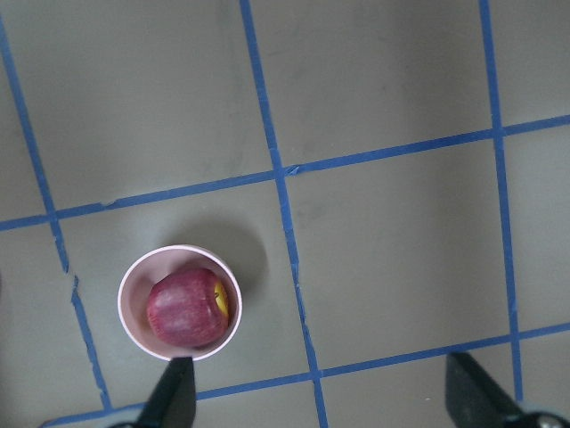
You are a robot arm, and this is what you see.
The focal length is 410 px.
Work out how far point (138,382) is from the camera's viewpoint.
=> 0.472 metres
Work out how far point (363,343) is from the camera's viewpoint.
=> 0.471 metres
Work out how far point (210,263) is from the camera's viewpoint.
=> 0.431 metres
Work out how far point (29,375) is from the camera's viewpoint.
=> 0.465 metres
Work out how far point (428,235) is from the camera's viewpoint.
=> 0.450 metres
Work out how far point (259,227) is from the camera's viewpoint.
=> 0.443 metres
